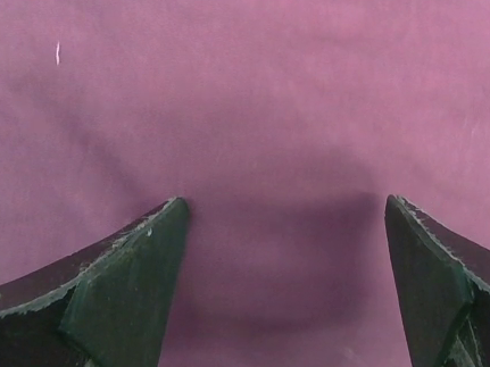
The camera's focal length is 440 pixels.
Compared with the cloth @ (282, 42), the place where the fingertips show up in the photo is lower.
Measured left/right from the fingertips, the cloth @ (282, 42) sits 0.1 centimeters to the left.
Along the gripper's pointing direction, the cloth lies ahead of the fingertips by 4.2 centimeters.
